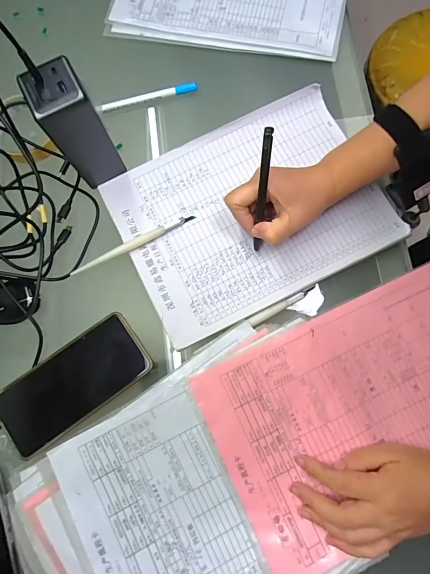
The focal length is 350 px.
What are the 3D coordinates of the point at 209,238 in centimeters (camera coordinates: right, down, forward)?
(-0.6, -5.5, 39.6)

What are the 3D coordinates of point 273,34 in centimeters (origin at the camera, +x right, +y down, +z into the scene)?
(7.7, -33.1, 45.3)

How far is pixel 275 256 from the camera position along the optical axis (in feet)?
1.277

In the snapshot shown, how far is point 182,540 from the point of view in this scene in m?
0.330

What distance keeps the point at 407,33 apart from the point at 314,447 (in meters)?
0.937

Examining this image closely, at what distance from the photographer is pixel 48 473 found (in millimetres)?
339

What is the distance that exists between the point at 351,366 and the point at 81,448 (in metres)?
0.286

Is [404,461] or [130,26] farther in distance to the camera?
[130,26]

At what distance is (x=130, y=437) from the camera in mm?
341

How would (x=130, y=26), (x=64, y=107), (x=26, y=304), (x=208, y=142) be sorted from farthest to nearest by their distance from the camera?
(x=130, y=26) > (x=208, y=142) > (x=26, y=304) > (x=64, y=107)

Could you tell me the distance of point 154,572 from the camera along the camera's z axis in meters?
0.324

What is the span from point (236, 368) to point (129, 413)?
116 mm

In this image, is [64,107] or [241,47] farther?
[241,47]

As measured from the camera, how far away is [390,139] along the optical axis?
0.329 m

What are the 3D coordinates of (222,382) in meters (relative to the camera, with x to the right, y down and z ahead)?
(0.008, 0.096, 0.346)

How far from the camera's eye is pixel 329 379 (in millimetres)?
354

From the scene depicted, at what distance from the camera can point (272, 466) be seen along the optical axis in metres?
0.340

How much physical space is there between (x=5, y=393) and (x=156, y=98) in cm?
38.3

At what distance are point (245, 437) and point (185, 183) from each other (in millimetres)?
287

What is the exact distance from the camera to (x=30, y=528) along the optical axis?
336mm

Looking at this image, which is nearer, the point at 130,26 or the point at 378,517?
the point at 378,517

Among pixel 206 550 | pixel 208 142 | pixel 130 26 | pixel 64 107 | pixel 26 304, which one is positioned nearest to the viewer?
pixel 64 107

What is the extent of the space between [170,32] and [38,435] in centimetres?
51.1
